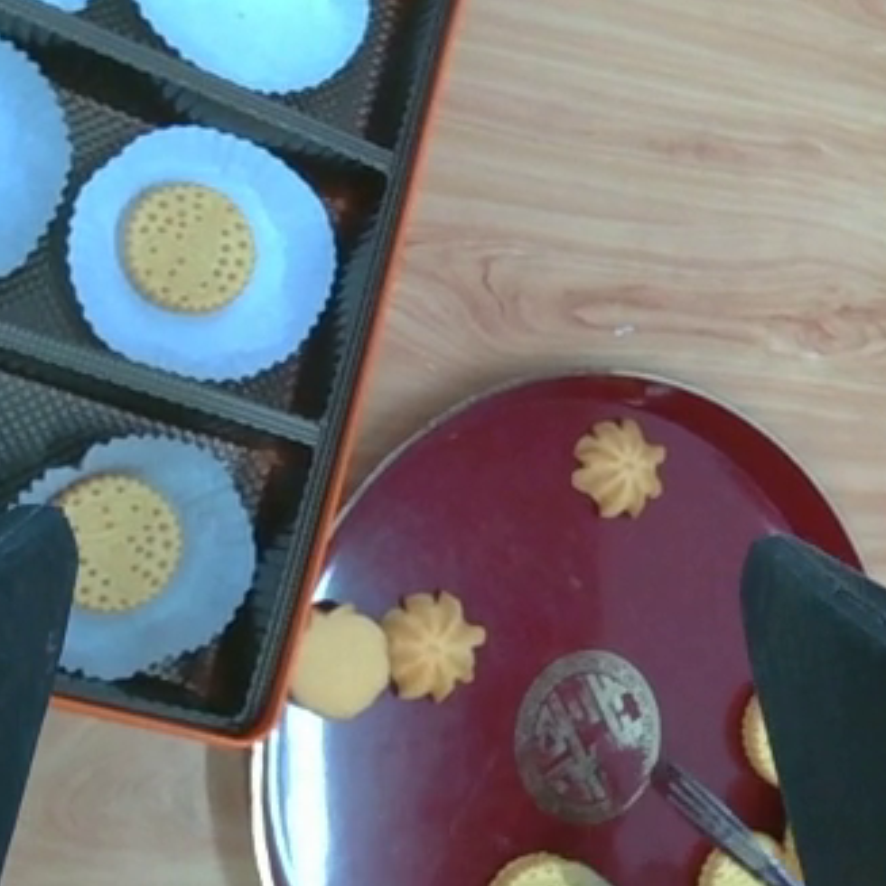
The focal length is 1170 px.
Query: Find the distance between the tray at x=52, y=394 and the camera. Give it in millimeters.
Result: 403 millimeters
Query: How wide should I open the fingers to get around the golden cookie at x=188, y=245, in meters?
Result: 0.048 meters
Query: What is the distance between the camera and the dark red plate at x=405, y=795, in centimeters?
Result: 44.6 centimeters
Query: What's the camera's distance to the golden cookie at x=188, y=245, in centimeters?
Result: 42.3 centimeters
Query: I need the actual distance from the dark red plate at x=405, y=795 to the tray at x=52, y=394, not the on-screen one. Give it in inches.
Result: 7.9 inches
